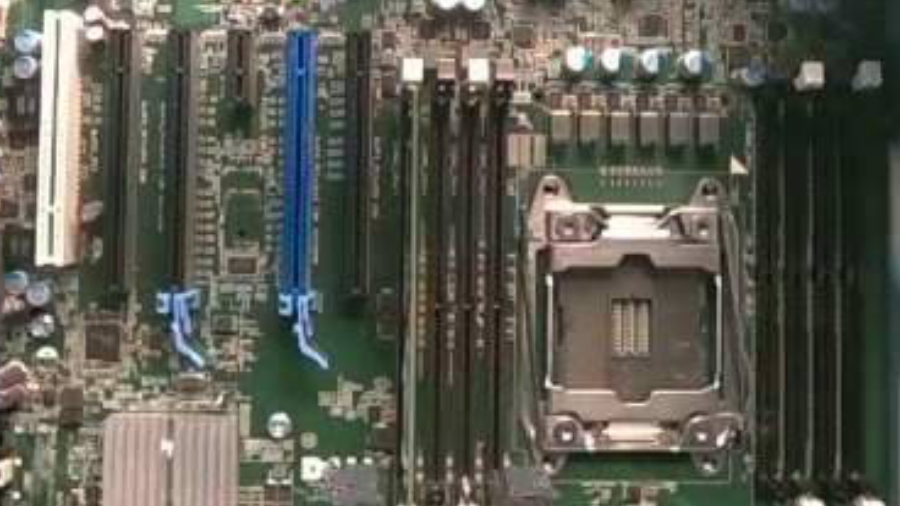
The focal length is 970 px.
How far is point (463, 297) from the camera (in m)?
0.34
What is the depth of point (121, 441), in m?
0.32
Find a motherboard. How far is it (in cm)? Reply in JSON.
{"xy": [404, 201], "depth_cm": 33.6}
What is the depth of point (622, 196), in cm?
33.9
